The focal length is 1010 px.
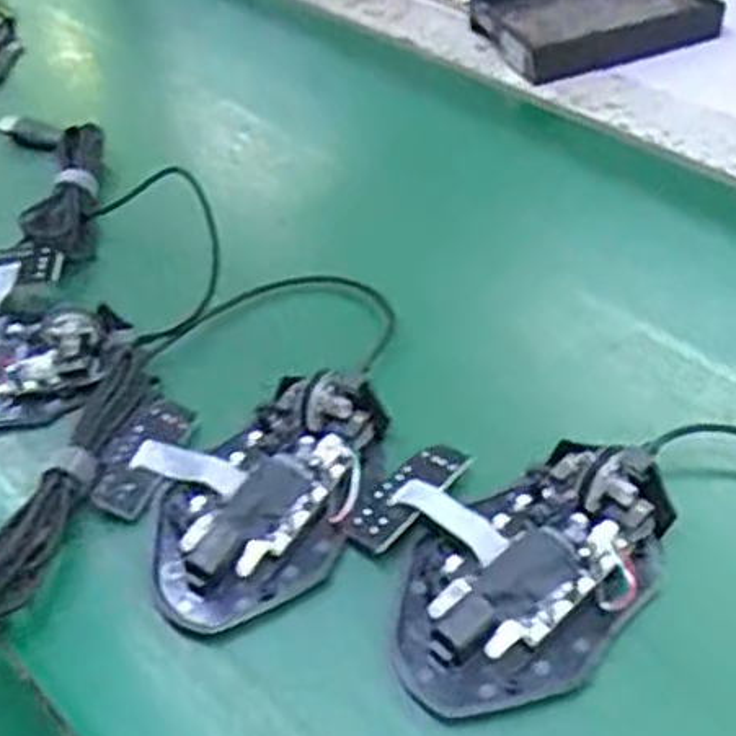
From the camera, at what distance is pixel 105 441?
1.316 feet

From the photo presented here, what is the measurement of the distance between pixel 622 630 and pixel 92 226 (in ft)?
1.059

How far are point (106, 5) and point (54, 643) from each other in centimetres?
57.1

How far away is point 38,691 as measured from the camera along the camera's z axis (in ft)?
1.127

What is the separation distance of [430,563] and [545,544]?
0.136ft

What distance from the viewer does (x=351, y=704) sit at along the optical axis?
32.7cm

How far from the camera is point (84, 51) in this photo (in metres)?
0.702

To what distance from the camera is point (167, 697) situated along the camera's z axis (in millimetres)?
337

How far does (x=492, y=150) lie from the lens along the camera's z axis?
0.672 m

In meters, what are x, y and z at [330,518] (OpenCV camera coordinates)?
(-0.014, 0.055, 0.373)

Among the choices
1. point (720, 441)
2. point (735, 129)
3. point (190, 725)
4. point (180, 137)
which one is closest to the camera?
point (190, 725)

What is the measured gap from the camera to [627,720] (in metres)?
0.316

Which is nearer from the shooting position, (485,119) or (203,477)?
(203,477)

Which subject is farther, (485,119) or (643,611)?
(485,119)

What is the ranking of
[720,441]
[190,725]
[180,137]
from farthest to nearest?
[180,137]
[720,441]
[190,725]

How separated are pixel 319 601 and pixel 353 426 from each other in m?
0.071

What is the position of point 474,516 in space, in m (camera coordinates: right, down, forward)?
(0.038, 0.054, 0.363)

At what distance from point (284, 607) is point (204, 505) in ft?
0.174

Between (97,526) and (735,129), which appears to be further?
(735,129)

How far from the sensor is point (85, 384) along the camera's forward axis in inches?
17.12

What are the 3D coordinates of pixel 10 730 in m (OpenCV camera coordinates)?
(-0.115, 0.117, 0.334)

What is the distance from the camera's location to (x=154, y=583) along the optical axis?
1.200 feet

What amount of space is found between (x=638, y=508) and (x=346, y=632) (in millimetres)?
111
